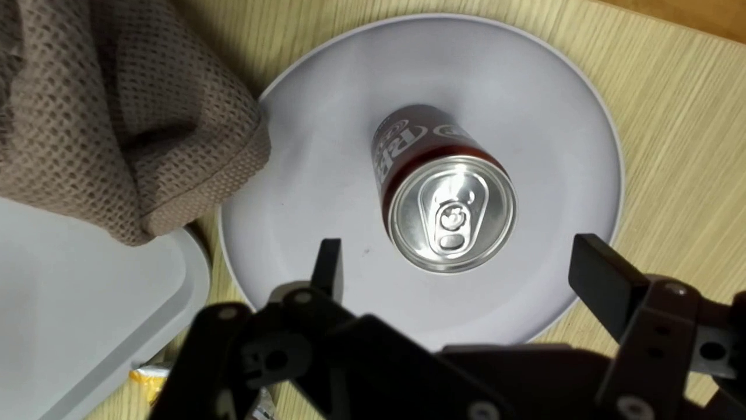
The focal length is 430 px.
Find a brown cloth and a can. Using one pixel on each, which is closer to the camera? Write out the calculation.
Brown cloth: at (136, 139), depth ≈ 21.7 cm
Can: at (446, 191), depth ≈ 17.0 cm
Depths: 17.0 < 21.7
Closer: can
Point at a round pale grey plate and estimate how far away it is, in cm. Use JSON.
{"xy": [459, 63], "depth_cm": 24.7}
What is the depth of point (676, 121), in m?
0.28
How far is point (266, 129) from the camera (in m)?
0.23
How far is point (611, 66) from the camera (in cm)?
25.7
